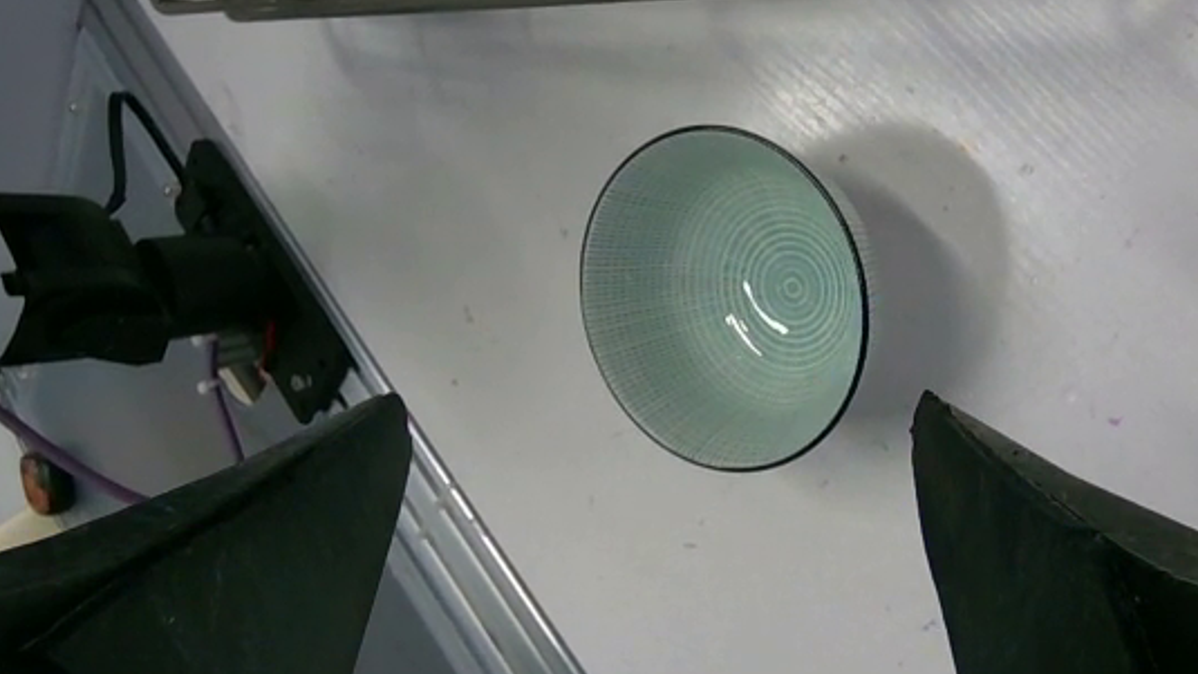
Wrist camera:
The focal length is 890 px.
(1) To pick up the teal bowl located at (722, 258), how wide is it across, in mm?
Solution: Maybe 101 millimetres.
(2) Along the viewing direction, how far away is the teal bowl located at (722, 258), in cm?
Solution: About 32.8 centimetres from the camera.
